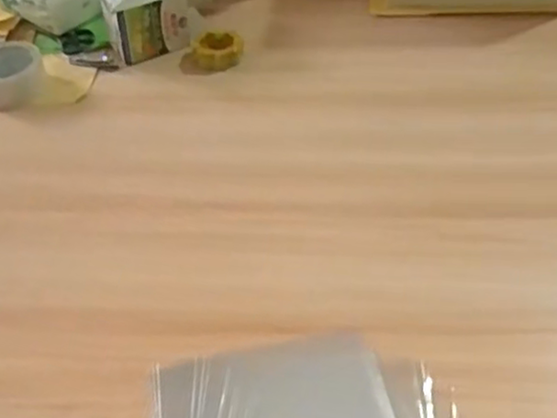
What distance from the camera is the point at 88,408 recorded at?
575 mm

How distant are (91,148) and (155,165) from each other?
0.087 m

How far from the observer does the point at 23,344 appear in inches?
24.24

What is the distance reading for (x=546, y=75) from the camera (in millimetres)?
888

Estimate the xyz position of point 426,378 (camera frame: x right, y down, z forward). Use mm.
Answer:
(119, 137, 560)

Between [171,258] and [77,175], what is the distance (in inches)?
6.75

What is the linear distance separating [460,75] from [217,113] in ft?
1.026

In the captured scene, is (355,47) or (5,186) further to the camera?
(355,47)

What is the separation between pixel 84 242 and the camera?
70.1 cm

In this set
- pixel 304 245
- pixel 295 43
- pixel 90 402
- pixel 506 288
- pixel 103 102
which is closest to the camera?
pixel 90 402

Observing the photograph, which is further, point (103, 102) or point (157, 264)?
point (103, 102)

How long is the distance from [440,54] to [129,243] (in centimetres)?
49.1

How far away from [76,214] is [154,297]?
0.144 meters

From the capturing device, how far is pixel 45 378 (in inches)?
23.37

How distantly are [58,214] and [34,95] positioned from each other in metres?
0.215

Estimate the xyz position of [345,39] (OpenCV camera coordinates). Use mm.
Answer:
(91, -232, 947)

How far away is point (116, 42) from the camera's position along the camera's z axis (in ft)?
2.935

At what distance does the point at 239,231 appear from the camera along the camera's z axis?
71.9cm

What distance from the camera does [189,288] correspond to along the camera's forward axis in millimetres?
673

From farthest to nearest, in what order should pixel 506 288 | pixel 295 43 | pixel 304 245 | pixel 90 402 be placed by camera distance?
pixel 295 43, pixel 304 245, pixel 506 288, pixel 90 402

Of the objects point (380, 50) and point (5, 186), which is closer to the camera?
point (5, 186)

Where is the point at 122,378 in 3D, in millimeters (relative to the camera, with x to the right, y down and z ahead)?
(-140, 152, 601)

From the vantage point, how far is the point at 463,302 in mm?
634
